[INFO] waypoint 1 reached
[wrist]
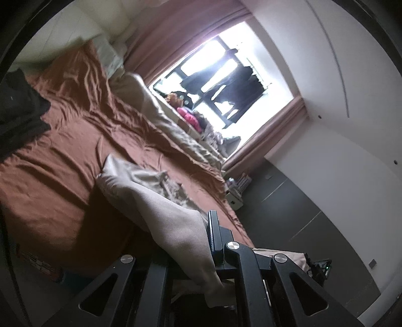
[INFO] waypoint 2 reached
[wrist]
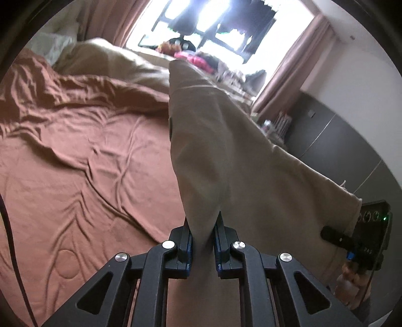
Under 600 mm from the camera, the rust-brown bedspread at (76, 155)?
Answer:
Yes.
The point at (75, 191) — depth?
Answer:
The point at (75, 191) sits about 240 mm away.
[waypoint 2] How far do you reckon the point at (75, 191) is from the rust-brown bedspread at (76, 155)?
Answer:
Around 113 mm, point to point.
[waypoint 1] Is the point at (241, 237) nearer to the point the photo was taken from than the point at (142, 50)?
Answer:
Yes.
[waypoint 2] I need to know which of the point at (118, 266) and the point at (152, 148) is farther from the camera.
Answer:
The point at (152, 148) is further.
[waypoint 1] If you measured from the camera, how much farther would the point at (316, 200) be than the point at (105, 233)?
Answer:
Roughly 1182 mm farther from the camera.
